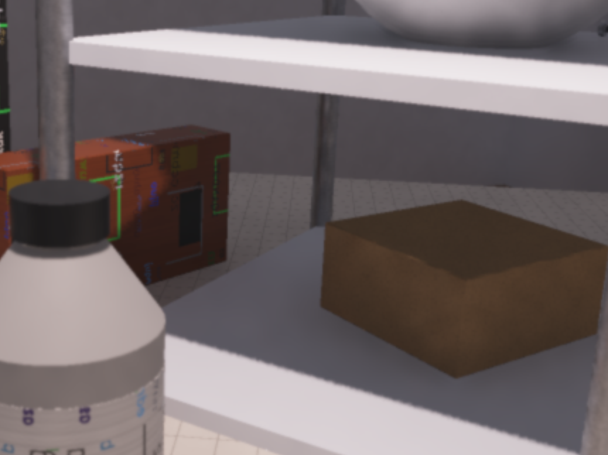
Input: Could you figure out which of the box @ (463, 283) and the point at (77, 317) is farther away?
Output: The box @ (463, 283) is further.
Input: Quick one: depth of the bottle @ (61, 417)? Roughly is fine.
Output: It's roughly 250mm from the lens.
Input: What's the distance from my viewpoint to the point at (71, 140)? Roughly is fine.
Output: 402mm or so.
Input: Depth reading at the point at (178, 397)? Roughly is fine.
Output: The camera is 410mm from the point at (178, 397).
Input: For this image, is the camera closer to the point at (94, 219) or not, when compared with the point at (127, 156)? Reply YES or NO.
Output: YES
